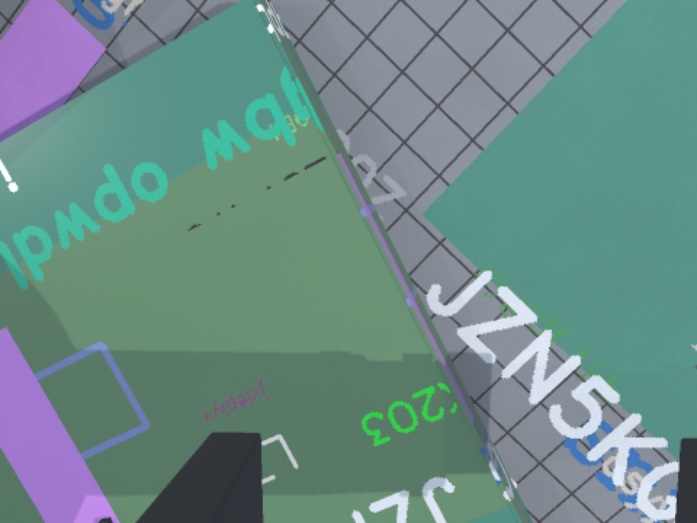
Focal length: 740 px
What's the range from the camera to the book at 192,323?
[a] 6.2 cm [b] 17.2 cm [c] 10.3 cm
b
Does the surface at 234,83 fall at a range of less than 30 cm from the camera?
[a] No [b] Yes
b
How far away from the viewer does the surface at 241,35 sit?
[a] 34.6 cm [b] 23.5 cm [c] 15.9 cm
c
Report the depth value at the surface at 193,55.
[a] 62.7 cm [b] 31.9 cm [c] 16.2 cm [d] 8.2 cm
c
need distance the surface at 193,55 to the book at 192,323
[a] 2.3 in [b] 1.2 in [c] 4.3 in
a
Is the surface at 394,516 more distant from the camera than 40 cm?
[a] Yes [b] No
b
